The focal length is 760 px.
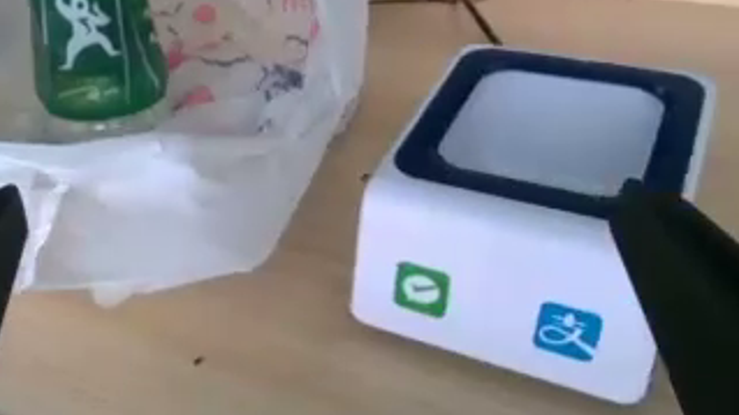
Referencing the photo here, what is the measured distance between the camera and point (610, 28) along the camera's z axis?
56.1 cm

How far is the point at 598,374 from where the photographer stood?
25.3cm

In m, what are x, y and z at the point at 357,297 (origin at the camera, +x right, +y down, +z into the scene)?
(-0.005, 0.033, 0.281)

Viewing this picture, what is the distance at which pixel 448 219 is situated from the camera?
25.6 cm

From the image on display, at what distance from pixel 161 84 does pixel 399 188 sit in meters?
0.210

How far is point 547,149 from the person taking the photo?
0.916 feet

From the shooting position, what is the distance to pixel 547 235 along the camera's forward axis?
246mm

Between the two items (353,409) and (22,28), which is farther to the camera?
(22,28)

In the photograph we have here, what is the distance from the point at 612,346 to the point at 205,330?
147 millimetres

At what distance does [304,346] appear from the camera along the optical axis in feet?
0.949

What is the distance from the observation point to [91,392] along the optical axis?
0.872 feet

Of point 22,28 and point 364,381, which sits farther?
point 22,28

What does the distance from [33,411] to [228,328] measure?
7.9 centimetres

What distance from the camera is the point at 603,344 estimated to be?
0.816 feet

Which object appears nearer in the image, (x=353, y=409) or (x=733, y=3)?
(x=353, y=409)

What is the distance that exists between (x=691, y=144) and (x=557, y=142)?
0.043m

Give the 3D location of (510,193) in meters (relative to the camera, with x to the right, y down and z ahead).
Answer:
(0.045, -0.004, 0.257)
